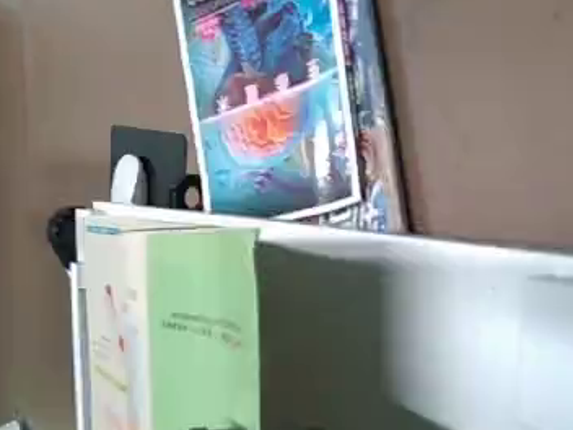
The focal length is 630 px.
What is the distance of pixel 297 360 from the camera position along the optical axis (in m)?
0.247

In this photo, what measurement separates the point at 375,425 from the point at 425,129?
0.189 m

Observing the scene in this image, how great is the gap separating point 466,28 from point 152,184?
1.368 feet

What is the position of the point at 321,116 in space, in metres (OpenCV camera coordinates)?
(0.022, -0.062, 0.403)

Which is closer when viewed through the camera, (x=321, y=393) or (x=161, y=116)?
(x=321, y=393)

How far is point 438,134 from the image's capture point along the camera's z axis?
0.341 metres

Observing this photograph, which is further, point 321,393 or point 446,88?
point 446,88

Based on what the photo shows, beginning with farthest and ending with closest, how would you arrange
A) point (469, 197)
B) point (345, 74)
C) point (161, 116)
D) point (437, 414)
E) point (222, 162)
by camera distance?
point (161, 116) → point (222, 162) → point (345, 74) → point (469, 197) → point (437, 414)

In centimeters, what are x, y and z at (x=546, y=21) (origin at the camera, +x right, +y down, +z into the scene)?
(11.7, -8.7, 28.9)

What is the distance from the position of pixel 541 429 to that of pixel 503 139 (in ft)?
0.619

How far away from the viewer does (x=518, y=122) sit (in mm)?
300

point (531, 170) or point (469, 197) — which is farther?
point (469, 197)

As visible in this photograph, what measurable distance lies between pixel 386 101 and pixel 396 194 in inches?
2.12

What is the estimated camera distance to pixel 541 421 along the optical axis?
14.6 centimetres

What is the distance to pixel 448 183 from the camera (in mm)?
335

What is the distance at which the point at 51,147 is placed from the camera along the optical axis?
0.999 m

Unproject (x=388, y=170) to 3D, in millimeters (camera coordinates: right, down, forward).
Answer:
(58, -25, 360)

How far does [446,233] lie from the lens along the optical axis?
336mm

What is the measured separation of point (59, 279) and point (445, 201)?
0.789m

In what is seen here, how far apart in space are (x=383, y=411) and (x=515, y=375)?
0.059 m

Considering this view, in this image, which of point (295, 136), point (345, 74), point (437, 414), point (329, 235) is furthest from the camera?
point (295, 136)

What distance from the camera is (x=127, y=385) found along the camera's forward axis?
0.366 m

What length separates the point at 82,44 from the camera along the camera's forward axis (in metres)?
0.855
